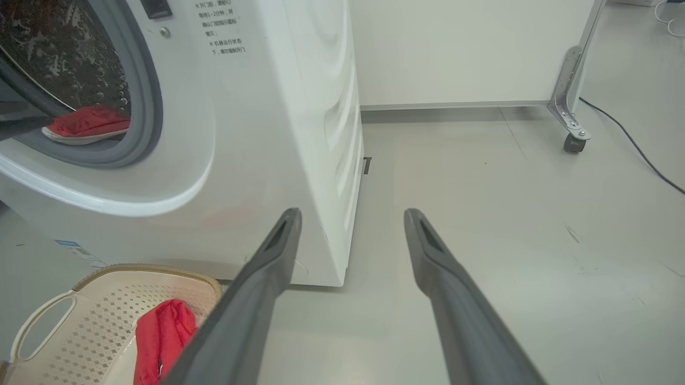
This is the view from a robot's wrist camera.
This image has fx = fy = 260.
depth to the spot at pixel (521, 97): 0.76 m.
range to the spot at pixel (471, 338): 0.06 m.
the spot at pixel (90, 195)/the spot at pixel (471, 238) farther from lens: The spot at pixel (471, 238).
